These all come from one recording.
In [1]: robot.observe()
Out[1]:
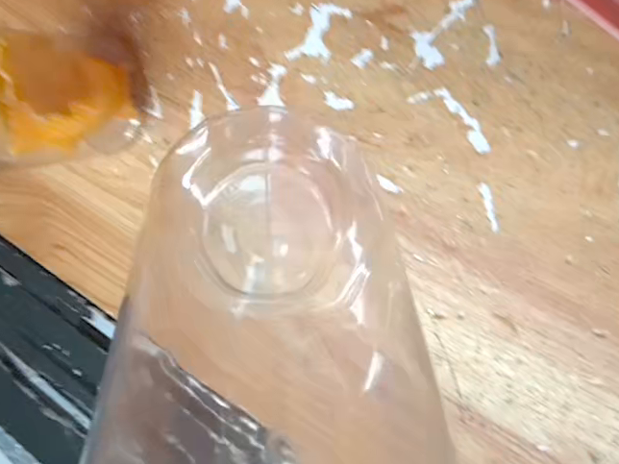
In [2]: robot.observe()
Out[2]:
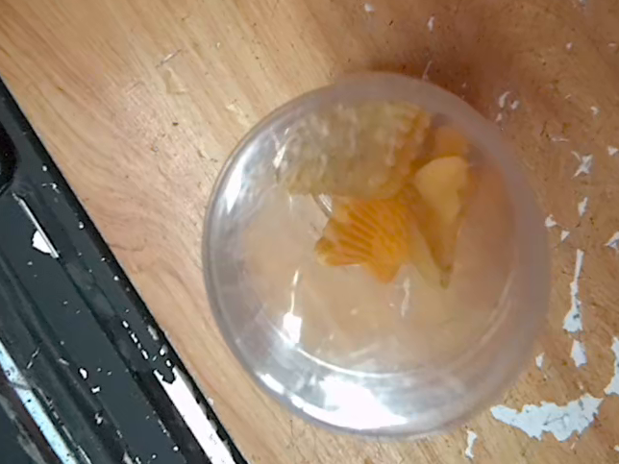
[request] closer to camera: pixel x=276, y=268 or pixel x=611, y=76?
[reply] pixel x=276, y=268
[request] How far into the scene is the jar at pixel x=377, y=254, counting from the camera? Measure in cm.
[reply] 12.0
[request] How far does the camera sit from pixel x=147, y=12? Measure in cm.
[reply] 24.3
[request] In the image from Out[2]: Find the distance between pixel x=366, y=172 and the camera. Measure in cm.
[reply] 11.6
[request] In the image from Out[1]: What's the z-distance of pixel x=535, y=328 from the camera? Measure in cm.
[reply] 27.1
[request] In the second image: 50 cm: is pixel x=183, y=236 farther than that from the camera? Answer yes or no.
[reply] No
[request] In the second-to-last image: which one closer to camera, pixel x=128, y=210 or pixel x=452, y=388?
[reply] pixel x=452, y=388
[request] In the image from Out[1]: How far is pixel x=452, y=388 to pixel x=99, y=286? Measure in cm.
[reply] 21.3
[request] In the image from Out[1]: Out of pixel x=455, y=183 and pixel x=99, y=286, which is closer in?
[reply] pixel x=455, y=183
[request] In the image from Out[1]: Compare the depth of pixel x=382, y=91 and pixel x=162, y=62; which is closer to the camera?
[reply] pixel x=382, y=91
